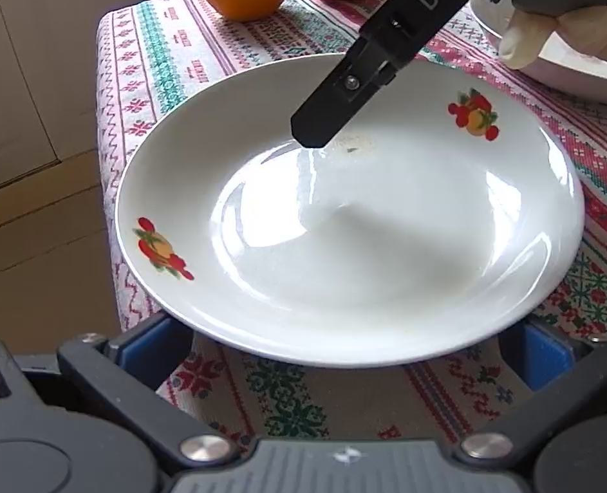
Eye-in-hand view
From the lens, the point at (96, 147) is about 106.9 cm away.
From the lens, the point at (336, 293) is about 16.6 cm away.
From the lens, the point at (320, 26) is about 35.0 cm away.
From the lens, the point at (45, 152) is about 101.5 cm away.
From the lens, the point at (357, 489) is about 5.6 cm away.
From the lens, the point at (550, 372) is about 10.2 cm away.
